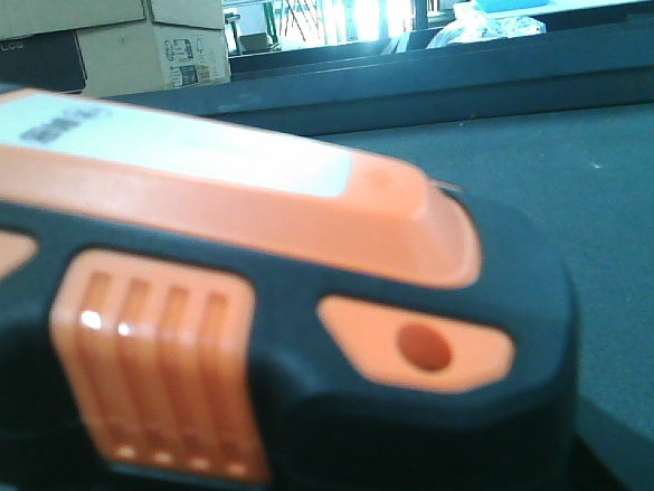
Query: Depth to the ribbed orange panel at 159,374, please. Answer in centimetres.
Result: 6.2 cm
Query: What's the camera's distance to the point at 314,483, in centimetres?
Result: 6.3 cm
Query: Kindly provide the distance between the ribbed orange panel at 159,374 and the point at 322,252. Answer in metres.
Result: 0.023 m
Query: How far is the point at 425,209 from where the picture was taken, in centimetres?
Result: 7.5 cm
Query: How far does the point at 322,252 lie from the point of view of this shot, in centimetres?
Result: 6.9 cm
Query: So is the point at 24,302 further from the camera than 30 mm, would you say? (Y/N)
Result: Y
